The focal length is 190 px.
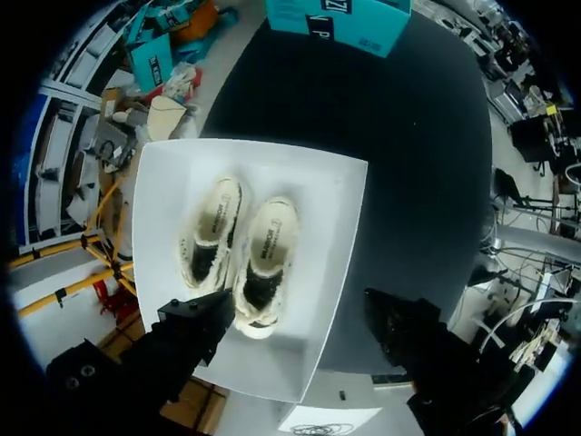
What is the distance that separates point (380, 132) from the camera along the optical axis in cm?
30.5

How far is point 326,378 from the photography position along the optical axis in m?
0.97

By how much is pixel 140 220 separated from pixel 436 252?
53.7 centimetres

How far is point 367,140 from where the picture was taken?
30.9cm

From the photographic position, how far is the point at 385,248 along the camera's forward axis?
12.90 inches

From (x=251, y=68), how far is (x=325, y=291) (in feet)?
1.55

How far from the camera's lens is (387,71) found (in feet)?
0.94

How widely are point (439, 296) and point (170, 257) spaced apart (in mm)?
585

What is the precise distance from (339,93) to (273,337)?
51.4 centimetres

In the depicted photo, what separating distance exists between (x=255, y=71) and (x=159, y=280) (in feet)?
1.48

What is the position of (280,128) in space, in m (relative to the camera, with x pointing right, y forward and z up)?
(-0.029, 0.314, 0.173)

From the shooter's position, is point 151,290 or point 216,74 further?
point 216,74

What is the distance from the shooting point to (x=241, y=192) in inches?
11.52

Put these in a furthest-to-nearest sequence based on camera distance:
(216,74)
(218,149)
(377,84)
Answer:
(216,74) > (377,84) > (218,149)

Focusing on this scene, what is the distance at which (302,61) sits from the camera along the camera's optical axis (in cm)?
29.4

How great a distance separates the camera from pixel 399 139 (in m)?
0.30

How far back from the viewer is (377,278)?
334mm

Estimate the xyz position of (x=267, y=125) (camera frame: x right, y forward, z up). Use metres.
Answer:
(-0.054, 0.315, 0.180)

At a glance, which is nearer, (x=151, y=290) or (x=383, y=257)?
(x=151, y=290)

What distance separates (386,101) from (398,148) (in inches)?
4.12

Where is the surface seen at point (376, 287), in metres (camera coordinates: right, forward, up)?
(0.154, 0.336, -0.122)

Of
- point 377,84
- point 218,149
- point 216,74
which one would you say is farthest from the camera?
point 216,74

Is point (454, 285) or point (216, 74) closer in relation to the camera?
point (454, 285)
